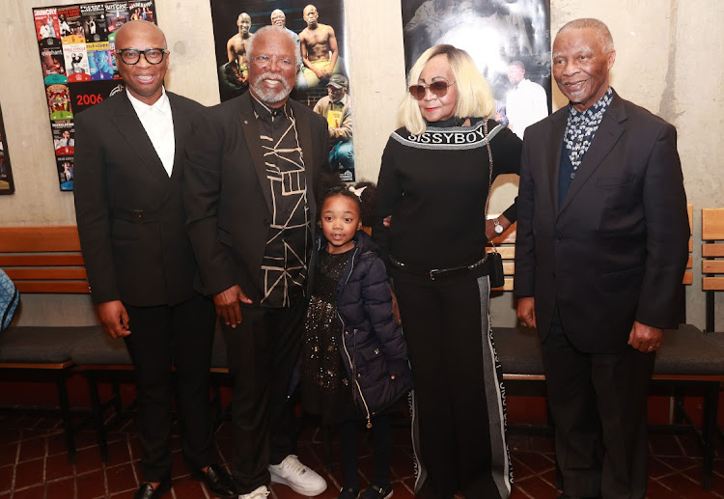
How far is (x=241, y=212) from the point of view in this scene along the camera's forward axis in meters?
2.64

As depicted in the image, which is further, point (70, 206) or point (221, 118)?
point (70, 206)

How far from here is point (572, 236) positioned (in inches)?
94.6

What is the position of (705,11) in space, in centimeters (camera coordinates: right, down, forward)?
(189, -131, 328)

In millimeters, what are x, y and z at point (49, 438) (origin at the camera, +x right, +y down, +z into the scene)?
(-2020, 1224, 3855)

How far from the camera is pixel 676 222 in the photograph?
7.45 feet

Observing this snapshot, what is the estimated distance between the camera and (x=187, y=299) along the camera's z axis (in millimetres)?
2920

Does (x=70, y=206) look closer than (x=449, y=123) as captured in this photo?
No

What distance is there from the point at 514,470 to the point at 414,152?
1.85 m

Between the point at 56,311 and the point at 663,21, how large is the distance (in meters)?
4.41

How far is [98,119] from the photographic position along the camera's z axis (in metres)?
2.76

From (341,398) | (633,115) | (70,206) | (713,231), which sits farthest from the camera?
(70,206)

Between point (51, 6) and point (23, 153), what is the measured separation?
1.01 metres

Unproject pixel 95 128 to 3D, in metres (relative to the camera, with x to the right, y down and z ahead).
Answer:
(-1.22, -0.55, 2.73)

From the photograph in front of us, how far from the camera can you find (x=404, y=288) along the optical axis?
108 inches

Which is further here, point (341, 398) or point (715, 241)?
point (715, 241)

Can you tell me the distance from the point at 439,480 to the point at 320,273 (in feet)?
3.76

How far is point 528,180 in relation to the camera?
2.63m

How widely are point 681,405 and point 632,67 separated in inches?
78.5

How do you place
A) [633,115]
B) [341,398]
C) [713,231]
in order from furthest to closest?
[713,231], [341,398], [633,115]

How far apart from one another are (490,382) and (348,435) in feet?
2.48

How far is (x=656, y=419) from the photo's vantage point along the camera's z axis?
3633 mm

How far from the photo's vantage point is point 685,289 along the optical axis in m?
3.60
